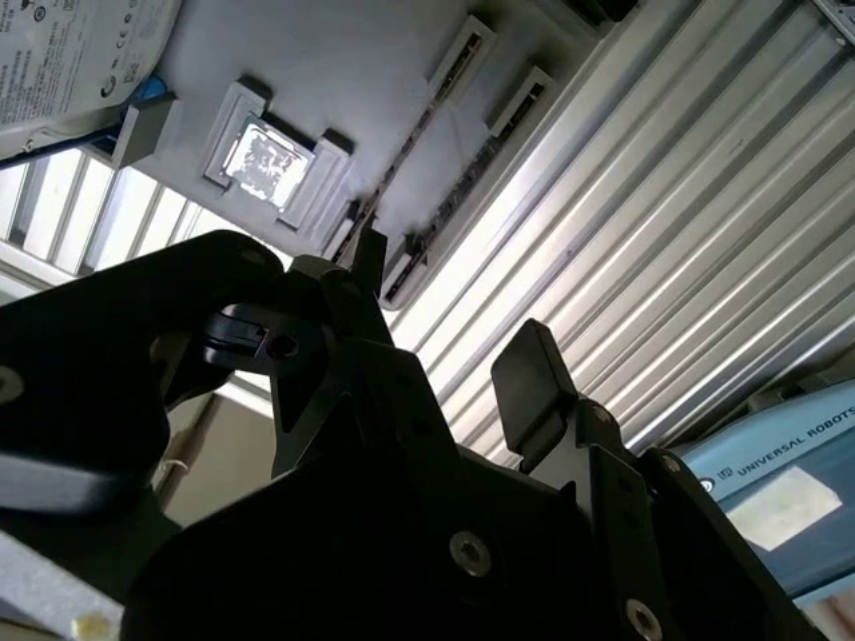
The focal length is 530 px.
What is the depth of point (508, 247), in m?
0.311
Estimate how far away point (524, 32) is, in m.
0.247
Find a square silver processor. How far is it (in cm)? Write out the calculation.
Position in the image: (269, 163)
Endpoints: (234, 143), (299, 183)
Size in the image = sqrt((299 - 234)^2 + (183 - 143)^2) = 76 px
Actual size: about 3.7 cm
Distance from the camera = focal length * actual size / size in the image = 530 * 3.7 / 76 = 25.8 cm
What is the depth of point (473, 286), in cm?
32.5
